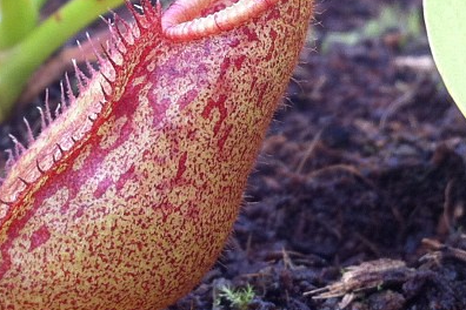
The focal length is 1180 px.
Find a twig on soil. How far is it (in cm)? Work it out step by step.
Location: (364, 280)
Edge pixels: (306, 295), (410, 268)
Size in pixels = sqrt((410 - 306)**2 + (295 - 268)**2) = 107 px
True size ~ 1.5 cm
Distance from the camera = focal length * true size / size in pixels = 1180 * 1.5 / 107 = 16.5 cm
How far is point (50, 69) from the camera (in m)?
0.21
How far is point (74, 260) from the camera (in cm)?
14.1
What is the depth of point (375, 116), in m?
0.20
